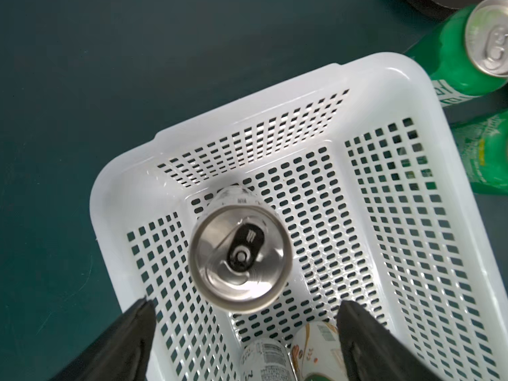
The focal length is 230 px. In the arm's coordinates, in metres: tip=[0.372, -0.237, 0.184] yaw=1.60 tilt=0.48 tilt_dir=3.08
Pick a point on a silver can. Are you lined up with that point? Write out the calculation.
Silver can: at (240, 255)
Spot straight below the gripper: (245, 290)
Error right in the picture ≈ -0.003 m
Error up in the picture ≈ 0.017 m
Picture right, in the arm's axes = (cos(yaw), sin(yaw)) = (cos(1.60), sin(1.60)) = (-0.029, 1.000)
Picture up, in the arm's axes = (-sin(yaw), cos(yaw)) = (-1.000, -0.029)
Move = error right · picture right + error up · picture up = -0.003 · (-0.029, 1.000) + 0.017 · (-1.000, -0.029) = (-0.017, -0.003) m
Target = tip + move = (0.372, -0.237) + (-0.017, -0.003) = (0.355, -0.240) m
Length of the move = √((-0.017)² + (-0.003)²) = 0.017 m
Lined up (within 0.02 m)? 0.017 < 0.02, so yes
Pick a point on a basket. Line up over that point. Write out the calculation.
Basket: at (338, 144)
Spot straight below the gripper: (245, 290)
Error right in the picture ≈ 0.110 m
Error up in the picture ≈ 0.097 m
Picture right, in the arm's axes = (cos(yaw), sin(yaw)) = (cos(1.60), sin(1.60)) = (-0.029, 1.000)
Picture up, in the arm's axes = (-sin(yaw), cos(yaw)) = (-1.000, -0.029)
Move = error right · picture right + error up · picture up = 0.110 · (-0.029, 1.000) + 0.097 · (-1.000, -0.029) = (-0.100, 0.107) m
Target = tip + move = (0.372, -0.237) + (-0.100, 0.107) = (0.272, -0.130) m
Length of the move = √((-0.100)² + 0.107²) = 0.146 m
Lined up before moving (within 0.02 m)? 0.146 ≥ 0.02, so no
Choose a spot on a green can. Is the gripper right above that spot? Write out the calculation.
Green can: at (481, 46)
Spot straight below the gripper: (245, 290)
Error right in the picture ≈ 0.159 m
Error up in the picture ≈ 0.138 m
Picture right, in the arm's axes = (cos(yaw), sin(yaw)) = (cos(1.60), sin(1.60)) = (-0.029, 1.000)
Picture up, in the arm's axes = (-sin(yaw), cos(yaw)) = (-1.000, -0.029)
Move = error right · picture right + error up · picture up = 0.159 · (-0.029, 1.000) + 0.138 · (-1.000, -0.029) = (-0.143, 0.155) m
Target = tip + move = (0.372, -0.237) + (-0.143, 0.155) = (0.229, -0.082) m
Length of the move = √((-0.143)² + 0.155²) = 0.211 m
Lined up (within 0.02 m)? 0.211 ≥ 0.02, so no
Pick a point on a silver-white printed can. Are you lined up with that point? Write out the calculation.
Silver-white printed can: at (266, 370)
Spot straight below the gripper: (245, 290)
Error right in the picture ≈ 0.024 m
Error up in the picture ≈ -0.112 m
Picture right, in the arm's axes = (cos(yaw), sin(yaw)) = (cos(1.60), sin(1.60)) = (-0.029, 1.000)
Picture up, in the arm's axes = (-sin(yaw), cos(yaw)) = (-1.000, -0.029)
Move = error right · picture right + error up · picture up = 0.024 · (-0.029, 1.000) + (-0.112) · (-1.000, -0.029) = (0.111, 0.027) m
Target = tip + move = (0.372, -0.237) + (0.111, 0.027) = (0.483, -0.210) m
Length of the move = √(0.111² + 0.027²) = 0.114 m
Lined up (within 0.02 m)? 0.114 ≥ 0.02, so no
